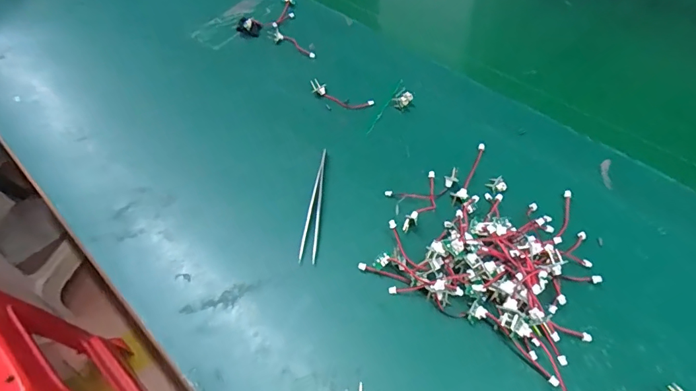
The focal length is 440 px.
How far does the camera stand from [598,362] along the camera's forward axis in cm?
26.6

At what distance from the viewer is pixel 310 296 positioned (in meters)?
0.297

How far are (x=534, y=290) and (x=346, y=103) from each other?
24.1 centimetres

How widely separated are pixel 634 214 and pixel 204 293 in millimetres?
317

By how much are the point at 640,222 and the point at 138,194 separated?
0.394 m

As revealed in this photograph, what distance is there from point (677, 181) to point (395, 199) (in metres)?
0.227

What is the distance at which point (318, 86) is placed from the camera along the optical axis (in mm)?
425

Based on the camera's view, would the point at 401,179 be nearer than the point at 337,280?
No

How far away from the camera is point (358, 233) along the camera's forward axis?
1.058 feet

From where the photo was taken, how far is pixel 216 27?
1.710 ft

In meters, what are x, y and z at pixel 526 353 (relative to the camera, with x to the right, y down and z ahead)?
(0.108, 0.095, 0.267)

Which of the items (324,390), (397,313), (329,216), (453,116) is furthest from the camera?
(453,116)

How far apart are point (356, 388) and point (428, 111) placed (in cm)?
25.0

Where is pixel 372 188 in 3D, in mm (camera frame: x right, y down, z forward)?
(19, -5, 347)

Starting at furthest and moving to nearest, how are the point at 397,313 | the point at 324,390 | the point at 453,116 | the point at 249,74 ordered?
the point at 249,74 > the point at 453,116 > the point at 397,313 > the point at 324,390

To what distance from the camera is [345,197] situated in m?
0.343

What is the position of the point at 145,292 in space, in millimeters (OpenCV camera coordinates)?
(-139, 67, 305)

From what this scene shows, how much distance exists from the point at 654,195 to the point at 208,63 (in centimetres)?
44.1

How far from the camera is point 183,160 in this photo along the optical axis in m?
0.398

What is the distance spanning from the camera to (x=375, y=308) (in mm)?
291

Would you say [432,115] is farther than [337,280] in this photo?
Yes

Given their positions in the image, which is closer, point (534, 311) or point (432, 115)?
point (534, 311)

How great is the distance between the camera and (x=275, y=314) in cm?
29.0
